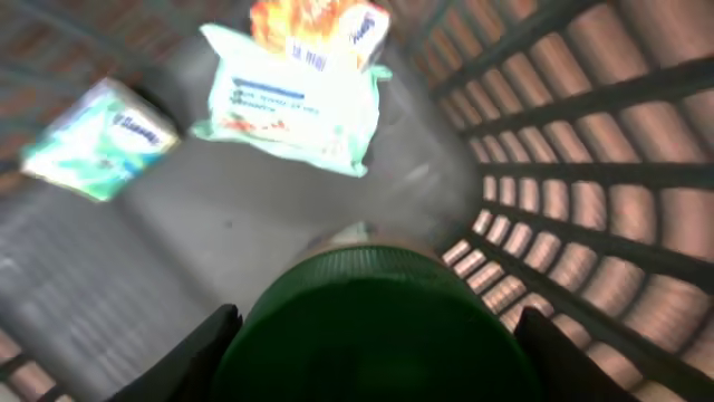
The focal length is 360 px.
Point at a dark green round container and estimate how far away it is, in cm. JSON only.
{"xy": [374, 324], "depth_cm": 6.9}
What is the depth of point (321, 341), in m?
0.070
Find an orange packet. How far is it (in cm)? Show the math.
Location: (318, 27)
Endpoints: (253, 35), (385, 35)
Apparent span = 385 - 253 = 132 px
True span ~ 8.4 cm
Depth = focal length * true span / apparent span = 360 * 8.4 / 132 = 22.9 cm
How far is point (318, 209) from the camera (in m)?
0.277
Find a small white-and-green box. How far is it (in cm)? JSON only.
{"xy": [100, 141], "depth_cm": 22.2}
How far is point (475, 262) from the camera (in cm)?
24.4
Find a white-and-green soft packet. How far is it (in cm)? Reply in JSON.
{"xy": [297, 106], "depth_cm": 24.0}
